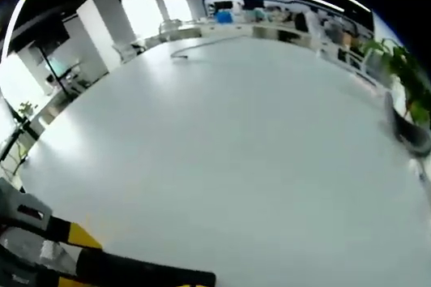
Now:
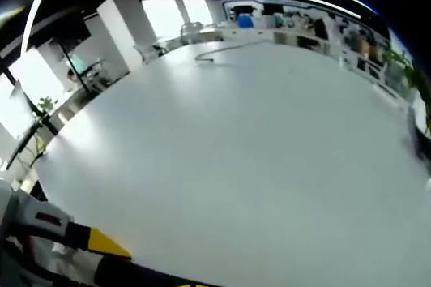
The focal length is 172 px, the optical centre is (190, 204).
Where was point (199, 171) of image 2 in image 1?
[175, 163]
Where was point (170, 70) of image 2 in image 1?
[147, 68]
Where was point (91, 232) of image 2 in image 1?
[71, 226]
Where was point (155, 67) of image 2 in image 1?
[132, 66]
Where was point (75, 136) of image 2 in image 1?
[56, 138]
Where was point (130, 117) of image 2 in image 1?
[108, 116]
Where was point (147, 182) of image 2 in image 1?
[126, 176]
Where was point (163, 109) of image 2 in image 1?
[140, 107]
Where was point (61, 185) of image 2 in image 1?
[44, 187]
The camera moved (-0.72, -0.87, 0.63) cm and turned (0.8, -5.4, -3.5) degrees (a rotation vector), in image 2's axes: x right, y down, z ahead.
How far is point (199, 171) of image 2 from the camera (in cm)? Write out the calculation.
Same point in image 1: (175, 163)
Lens distortion: small
With the camera's turn undone = (175, 163) rotated by (-0.8, 5.4, 3.5) degrees = (194, 165)
Shift in y = 165 - 171 = -6 px, too small to triangulate
Depth ≈ 19.7 cm
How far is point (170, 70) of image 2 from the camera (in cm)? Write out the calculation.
Same point in image 1: (147, 68)
Lens distortion: too large to triangulate
Depth ≈ 46.5 cm
